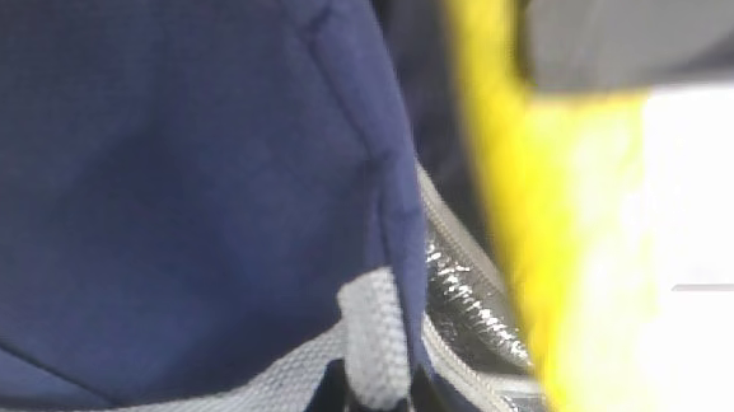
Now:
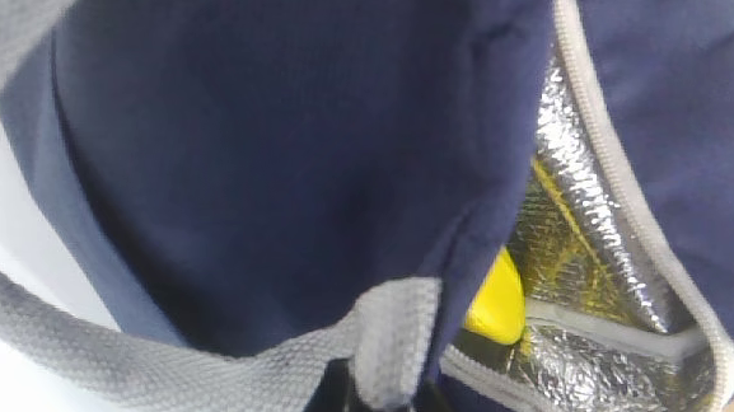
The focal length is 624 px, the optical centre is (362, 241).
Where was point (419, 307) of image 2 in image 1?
moved
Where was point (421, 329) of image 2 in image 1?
moved
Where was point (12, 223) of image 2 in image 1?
out of view
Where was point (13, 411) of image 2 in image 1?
out of view
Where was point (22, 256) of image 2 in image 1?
out of view
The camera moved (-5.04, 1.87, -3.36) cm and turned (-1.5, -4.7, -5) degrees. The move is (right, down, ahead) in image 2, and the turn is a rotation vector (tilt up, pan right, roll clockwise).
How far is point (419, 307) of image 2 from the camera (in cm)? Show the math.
Same point in image 1: it moved, so can't triangulate
Estimated depth ≈ 10.2 cm
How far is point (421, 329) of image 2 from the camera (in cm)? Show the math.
Same point in image 1: it moved, so can't triangulate
Estimated depth ≈ 10.1 cm
